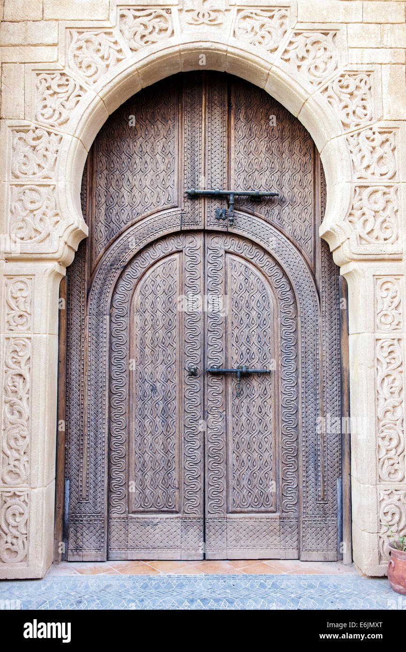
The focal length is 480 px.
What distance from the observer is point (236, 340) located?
347 centimetres

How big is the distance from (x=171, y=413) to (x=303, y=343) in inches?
42.2

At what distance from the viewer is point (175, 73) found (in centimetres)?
352

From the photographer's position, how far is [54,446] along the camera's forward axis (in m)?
3.26

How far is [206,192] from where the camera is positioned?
11.4ft

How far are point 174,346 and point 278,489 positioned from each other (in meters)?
1.26

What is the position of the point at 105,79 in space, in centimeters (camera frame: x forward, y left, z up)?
(319, 65, 164)

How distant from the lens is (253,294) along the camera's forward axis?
351 cm

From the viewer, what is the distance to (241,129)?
11.7 feet

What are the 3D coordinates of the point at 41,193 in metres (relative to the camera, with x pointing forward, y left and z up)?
(3.16, 1.06, 0.87)

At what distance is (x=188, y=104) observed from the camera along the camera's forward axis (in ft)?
11.7

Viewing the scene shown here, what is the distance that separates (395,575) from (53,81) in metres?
3.81

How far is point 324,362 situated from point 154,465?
1421 millimetres

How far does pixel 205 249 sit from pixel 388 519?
2.19m

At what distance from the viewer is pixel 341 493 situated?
11.1ft

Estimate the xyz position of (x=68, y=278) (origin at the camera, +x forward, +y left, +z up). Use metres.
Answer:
(3.46, 0.97, 0.34)

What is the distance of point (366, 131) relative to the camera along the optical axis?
323cm

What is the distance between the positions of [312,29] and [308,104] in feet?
1.62
